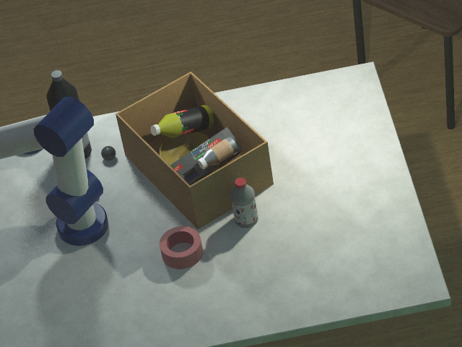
Estimate the distance from the camera to the ball at pixel (108, 153). Answer in m.
4.90
Find the distance between the spot at pixel (60, 177) and the camera. Answer in m.
4.55
Estimate the distance from the camera to the bottle at pixel (184, 122). Answer in m.
4.82
how about the spot at pixel (193, 157), is it farther than 10 metres from the camera
nope
